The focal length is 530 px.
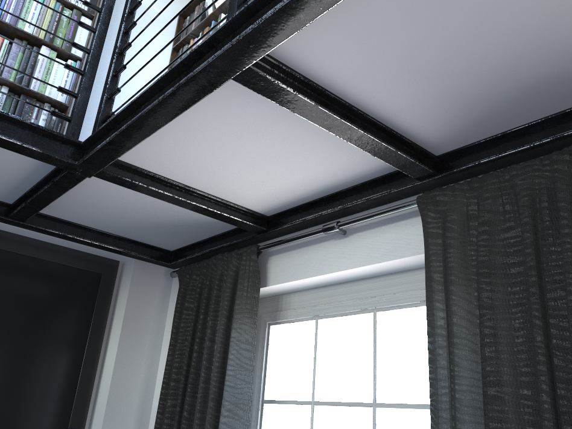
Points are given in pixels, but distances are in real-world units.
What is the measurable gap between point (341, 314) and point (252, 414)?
26.0 inches

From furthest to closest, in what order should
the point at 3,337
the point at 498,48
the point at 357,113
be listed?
the point at 3,337
the point at 357,113
the point at 498,48

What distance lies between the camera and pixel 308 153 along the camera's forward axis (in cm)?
184

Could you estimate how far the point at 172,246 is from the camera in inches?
117

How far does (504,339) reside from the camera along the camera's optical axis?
1.42 metres

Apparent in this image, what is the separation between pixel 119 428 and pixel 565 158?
7.79 feet

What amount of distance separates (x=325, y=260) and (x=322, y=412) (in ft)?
1.94

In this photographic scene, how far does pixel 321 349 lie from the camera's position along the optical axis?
224cm

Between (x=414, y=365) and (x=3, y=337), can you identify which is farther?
(x=3, y=337)

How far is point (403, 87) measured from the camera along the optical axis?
1.44 meters

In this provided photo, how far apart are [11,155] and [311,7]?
1.47 metres

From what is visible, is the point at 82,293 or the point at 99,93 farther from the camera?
the point at 99,93

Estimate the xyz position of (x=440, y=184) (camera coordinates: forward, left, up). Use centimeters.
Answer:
(181, -52, 10)

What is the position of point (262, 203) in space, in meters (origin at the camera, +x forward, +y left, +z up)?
(2.28, 0.10, 0.05)

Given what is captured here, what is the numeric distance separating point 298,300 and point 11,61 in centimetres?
177

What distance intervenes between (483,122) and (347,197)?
25.9 inches

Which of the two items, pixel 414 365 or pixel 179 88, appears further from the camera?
pixel 414 365

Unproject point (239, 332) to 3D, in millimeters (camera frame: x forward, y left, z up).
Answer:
(2288, 198, -499)

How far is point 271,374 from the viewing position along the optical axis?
2435 mm

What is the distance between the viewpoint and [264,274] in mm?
2454

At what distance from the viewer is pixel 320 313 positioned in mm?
2274

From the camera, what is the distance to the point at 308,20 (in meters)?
1.12

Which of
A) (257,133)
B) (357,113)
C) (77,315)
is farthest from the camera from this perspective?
(77,315)
